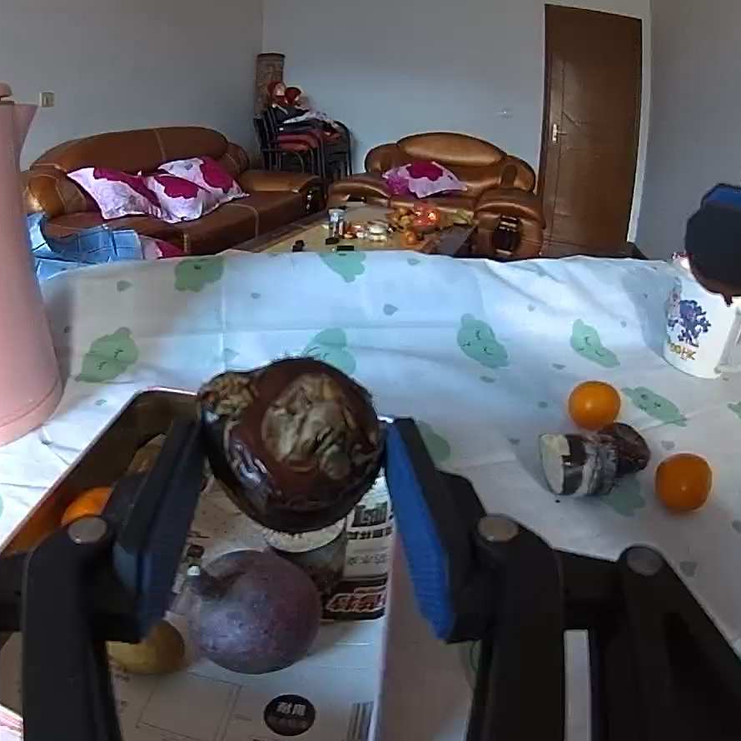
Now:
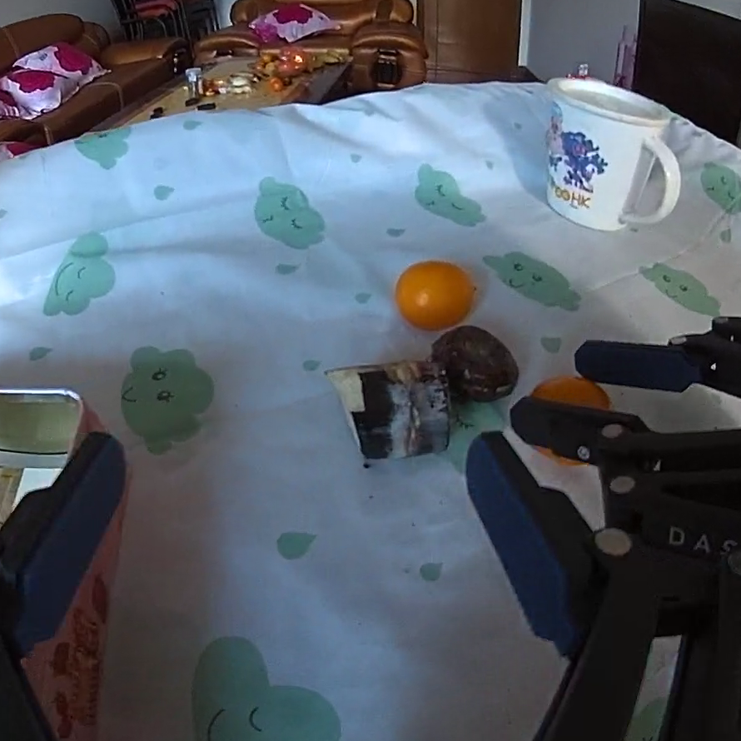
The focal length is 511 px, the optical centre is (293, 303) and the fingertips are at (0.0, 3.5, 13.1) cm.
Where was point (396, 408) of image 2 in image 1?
[587, 456]
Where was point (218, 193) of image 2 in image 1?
[431, 318]
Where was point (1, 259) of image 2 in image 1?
[254, 331]
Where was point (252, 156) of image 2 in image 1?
[457, 294]
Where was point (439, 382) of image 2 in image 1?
[611, 444]
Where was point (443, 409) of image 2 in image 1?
[613, 460]
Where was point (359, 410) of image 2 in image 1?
[566, 454]
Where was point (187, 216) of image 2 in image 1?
[408, 331]
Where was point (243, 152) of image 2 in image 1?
[450, 290]
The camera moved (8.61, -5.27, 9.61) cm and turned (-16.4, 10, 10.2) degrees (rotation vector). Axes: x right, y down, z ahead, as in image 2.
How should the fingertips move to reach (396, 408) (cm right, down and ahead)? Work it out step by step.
In image 1: (587, 456)
Lens distortion: too large to triangulate
Depth ≈ 17.7 cm
Right of the camera ≈ 3.7 cm
Down from the camera ≈ 3.8 cm
From the fingertips = (right, down, depth) - fingertips = (3.7, 3.8, 17.7) - (0.0, 3.5, 13.1) = (3.7, 0.3, 4.6) cm
If I closed now, would that point be between the fingertips? no
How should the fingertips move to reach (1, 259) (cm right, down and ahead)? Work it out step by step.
In image 1: (254, 331)
Lens distortion: too large to triangulate
Depth ≈ 30.2 cm
Right of the camera ≈ -19.6 cm
Down from the camera ≈ -3.0 cm
From the fingertips = (right, down, depth) - fingertips = (-19.6, -3.0, 30.2) - (0.0, 3.5, 13.1) = (-19.6, -6.5, 17.1) cm
If I closed now, would that point be between the fingertips? no
